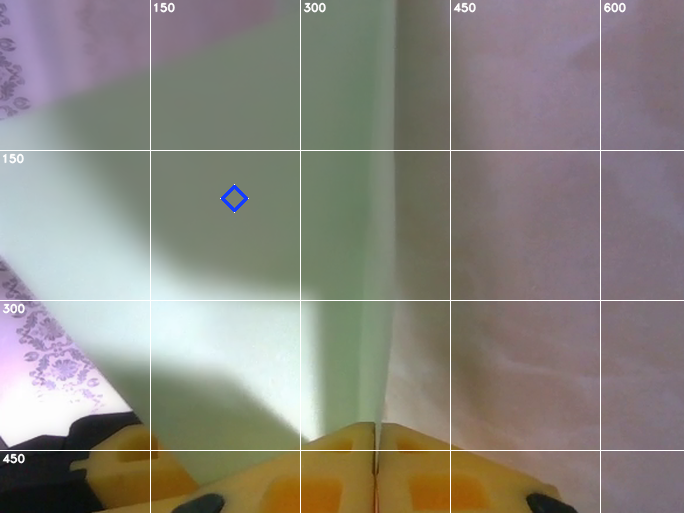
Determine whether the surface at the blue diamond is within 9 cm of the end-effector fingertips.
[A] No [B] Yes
[B] Yes
